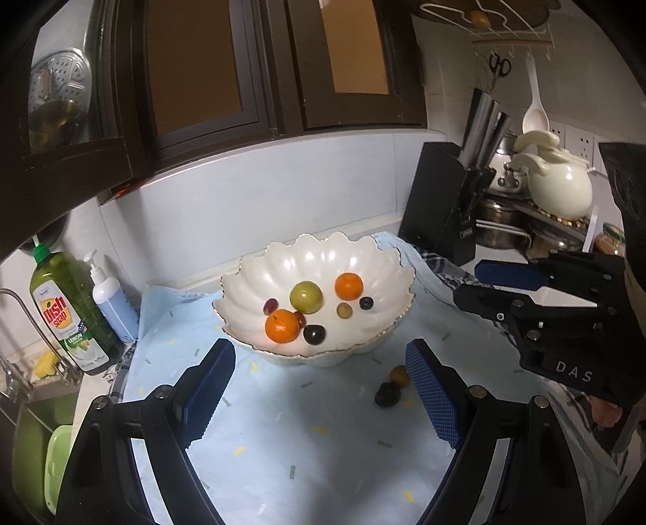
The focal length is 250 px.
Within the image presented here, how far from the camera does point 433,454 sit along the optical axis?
0.566ft

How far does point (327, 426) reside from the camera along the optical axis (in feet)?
0.724

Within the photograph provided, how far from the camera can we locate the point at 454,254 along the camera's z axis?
16.19 inches

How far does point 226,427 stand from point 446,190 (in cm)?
46.6

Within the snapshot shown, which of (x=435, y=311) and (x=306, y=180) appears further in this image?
(x=306, y=180)

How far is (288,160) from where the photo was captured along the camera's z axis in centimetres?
39.6

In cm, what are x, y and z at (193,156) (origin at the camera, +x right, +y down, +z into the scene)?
(-25.4, -23.7, 41.0)

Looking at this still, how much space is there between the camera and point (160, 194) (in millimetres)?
328

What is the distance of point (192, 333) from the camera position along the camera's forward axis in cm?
36.0

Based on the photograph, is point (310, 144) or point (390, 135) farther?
point (390, 135)

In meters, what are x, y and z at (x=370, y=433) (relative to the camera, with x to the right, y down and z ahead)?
(0.050, 0.158, 0.208)

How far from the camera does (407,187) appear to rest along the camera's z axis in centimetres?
52.6

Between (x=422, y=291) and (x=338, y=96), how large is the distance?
1.393ft

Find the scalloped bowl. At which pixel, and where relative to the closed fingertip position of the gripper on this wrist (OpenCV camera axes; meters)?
(318,259), offset (-0.002, -0.062, 0.316)

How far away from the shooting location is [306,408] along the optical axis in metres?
0.243

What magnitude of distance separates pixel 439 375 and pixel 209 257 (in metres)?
0.422

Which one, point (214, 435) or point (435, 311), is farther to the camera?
point (435, 311)

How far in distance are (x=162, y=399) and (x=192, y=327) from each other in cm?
34.8
